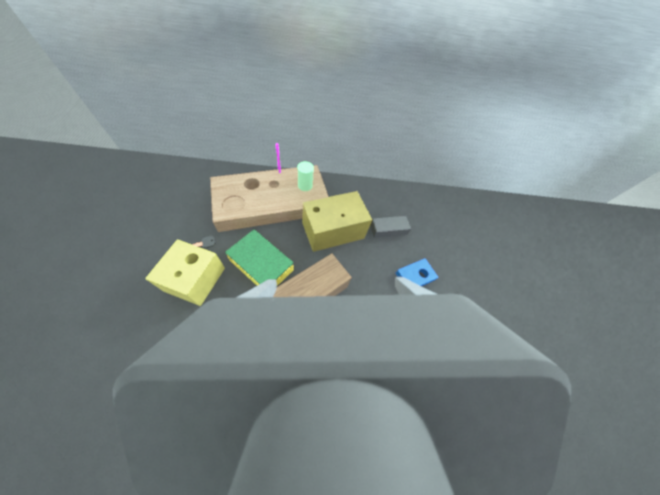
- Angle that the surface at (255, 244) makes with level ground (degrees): 0 deg
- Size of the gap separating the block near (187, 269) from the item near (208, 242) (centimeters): 1.3 centimeters
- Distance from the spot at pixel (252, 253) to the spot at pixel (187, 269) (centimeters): 9.5 centimeters
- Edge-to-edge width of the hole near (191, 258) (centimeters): 1.9 centimeters
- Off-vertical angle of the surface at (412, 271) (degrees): 90 deg
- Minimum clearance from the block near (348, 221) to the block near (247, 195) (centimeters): 0.7 centimeters
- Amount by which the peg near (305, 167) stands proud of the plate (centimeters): 4.7 centimeters
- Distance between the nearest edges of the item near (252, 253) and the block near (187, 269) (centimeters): 1.5 centimeters
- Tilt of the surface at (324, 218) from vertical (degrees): 90 deg
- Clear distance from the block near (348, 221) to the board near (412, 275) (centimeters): 8.8 centimeters
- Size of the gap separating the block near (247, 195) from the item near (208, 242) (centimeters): 1.3 centimeters
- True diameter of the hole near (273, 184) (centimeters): 2.1 centimeters
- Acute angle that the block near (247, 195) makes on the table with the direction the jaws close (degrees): 15 deg
